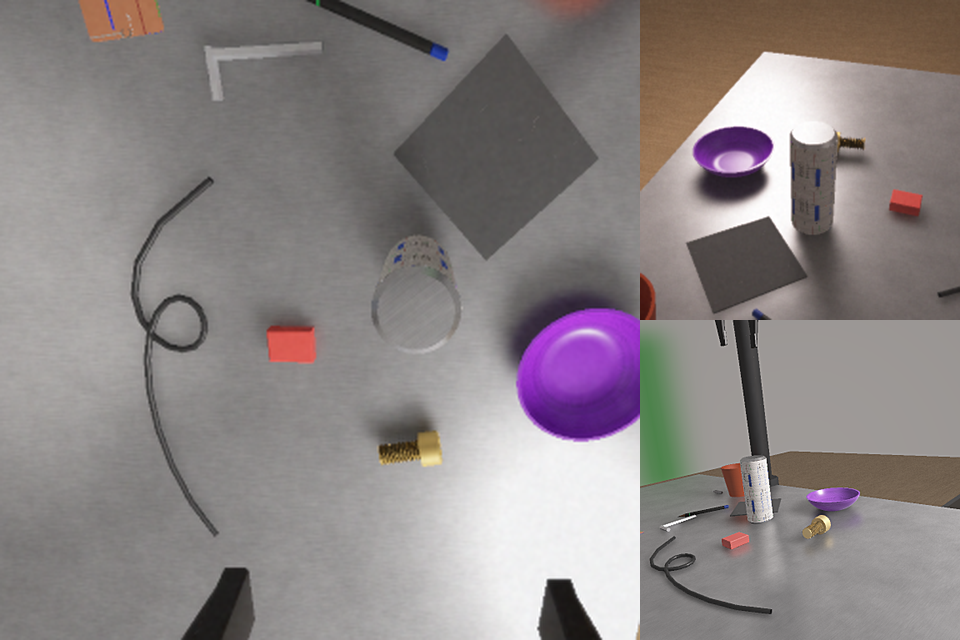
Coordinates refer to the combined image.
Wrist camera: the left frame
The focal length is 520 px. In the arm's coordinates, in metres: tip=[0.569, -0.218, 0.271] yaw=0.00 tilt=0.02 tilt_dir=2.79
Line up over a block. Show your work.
Block: at (290, 343)
Where the gripper would land: (412, 321)
Offset right in the image: about -0.103 m
Offset up in the image: about -0.058 m
Image right, in the arm's axes = (cos(yaw), sin(yaw)) = (cos(0.00), sin(0.00)) = (1.000, 0.000)
Image up, in the arm's axes = (-sin(yaw), cos(yaw)) = (0.000, 1.000)
Move = offset right * image right + offset up * image up = -0.103 * (1.000, 0.000) + (-0.058) * (0.000, 1.000) = (-0.103, -0.058) m
Goal = tip + move = (0.569, -0.218) + (-0.103, -0.058) = (0.466, -0.276) m
Distance to move = sqrt((-0.103)^2 + (-0.058)^2) = 0.118 m
Already lined up (within 0.02 m)? 0.118 >= 0.02, so no
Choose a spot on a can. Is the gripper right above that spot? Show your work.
Can: at (416, 298)
Where the gripper would land: (412, 321)
Offset right in the image: about 0.001 m
Offset up in the image: about 0.014 m
Image right, in the arm's axes = (cos(yaw), sin(yaw)) = (cos(0.00), sin(0.00)) = (1.000, 0.000)
Image up, in the arm's axes = (-sin(yaw), cos(yaw)) = (0.000, 1.000)
Move = offset right * image right + offset up * image up = 0.001 * (1.000, 0.000) + 0.014 * (0.000, 1.000) = (0.001, 0.014) m
Goal = tip + move = (0.569, -0.218) + (0.001, 0.014) = (0.570, -0.204) m
Distance to move = sqrt(0.001^2 + 0.014^2) = 0.014 m
Lined up (within 0.02 m)? 0.014 < 0.02, so yes
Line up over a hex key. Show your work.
Hex key: at (250, 54)
Where the gripper would land: (412, 321)
Offset right in the image: about -0.120 m
Offset up in the image: about 0.150 m
Image right, in the arm's axes = (cos(yaw), sin(yaw)) = (cos(0.00), sin(0.00)) = (1.000, 0.000)
Image up, in the arm's axes = (-sin(yaw), cos(yaw)) = (0.000, 1.000)
Move = offset right * image right + offset up * image up = -0.120 * (1.000, 0.000) + 0.150 * (0.000, 1.000) = (-0.120, 0.150) m
Goal = tip + move = (0.569, -0.218) + (-0.120, 0.150) = (0.449, -0.068) m
Distance to move = sqrt((-0.120)^2 + 0.150^2) = 0.192 m
Already lined up (within 0.02 m)? 0.192 >= 0.02, so no
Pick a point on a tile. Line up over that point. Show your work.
Tile: at (496, 149)
Where the gripper would land: (412, 321)
Offset right in the image: about 0.055 m
Offset up in the image: about 0.094 m
Image right, in the arm's axes = (cos(yaw), sin(yaw)) = (cos(0.00), sin(0.00)) = (1.000, 0.000)
Image up, in the arm's axes = (-sin(yaw), cos(yaw)) = (0.000, 1.000)
Move = offset right * image right + offset up * image up = 0.055 * (1.000, 0.000) + 0.094 * (0.000, 1.000) = (0.055, 0.094) m
Goal = tip + move = (0.569, -0.218) + (0.055, 0.094) = (0.624, -0.124) m
Distance to move = sqrt(0.055^2 + 0.094^2) = 0.109 m
Already lined up (within 0.02 m)? 0.109 >= 0.02, so no
